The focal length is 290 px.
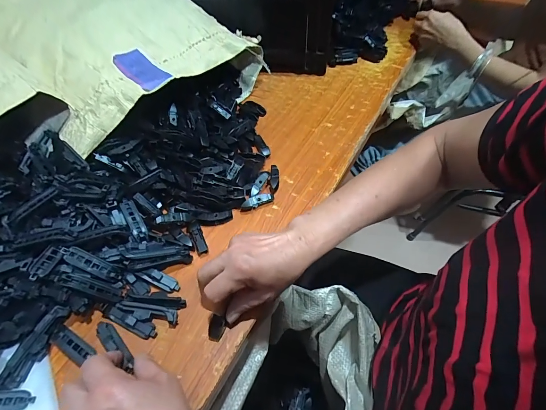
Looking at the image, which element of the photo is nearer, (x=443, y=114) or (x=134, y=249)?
(x=134, y=249)

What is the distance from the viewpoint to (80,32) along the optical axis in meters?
0.474

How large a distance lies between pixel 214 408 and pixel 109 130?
41.3 centimetres

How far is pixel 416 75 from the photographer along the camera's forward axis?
82.8 cm

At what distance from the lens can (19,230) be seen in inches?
14.73

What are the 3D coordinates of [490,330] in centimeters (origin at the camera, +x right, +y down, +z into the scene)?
(15.9, 9.2, 21.0)

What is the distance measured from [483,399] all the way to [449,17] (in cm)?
73.7

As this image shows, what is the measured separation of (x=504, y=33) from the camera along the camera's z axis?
858mm

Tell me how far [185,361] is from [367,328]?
0.767 feet

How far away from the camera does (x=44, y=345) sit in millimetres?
319

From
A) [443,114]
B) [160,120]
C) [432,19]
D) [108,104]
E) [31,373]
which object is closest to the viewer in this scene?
[31,373]

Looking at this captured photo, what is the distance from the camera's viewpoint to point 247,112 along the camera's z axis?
554mm

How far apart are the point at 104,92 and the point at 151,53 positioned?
0.373ft

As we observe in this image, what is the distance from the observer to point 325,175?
0.469 meters

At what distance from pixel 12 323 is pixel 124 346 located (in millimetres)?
120

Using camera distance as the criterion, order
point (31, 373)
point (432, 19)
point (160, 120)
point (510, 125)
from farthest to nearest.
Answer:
point (432, 19) > point (160, 120) > point (31, 373) > point (510, 125)

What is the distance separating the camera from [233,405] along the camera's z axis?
36.4 centimetres

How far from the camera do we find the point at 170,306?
34.2 cm

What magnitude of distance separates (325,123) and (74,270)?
45.4 cm

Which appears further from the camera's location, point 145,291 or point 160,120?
point 160,120

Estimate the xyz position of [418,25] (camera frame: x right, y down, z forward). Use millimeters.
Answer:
(321, -396, 634)

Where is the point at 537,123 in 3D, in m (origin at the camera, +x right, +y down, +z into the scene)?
(0.209, -0.065, 0.227)

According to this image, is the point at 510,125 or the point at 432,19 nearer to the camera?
the point at 510,125
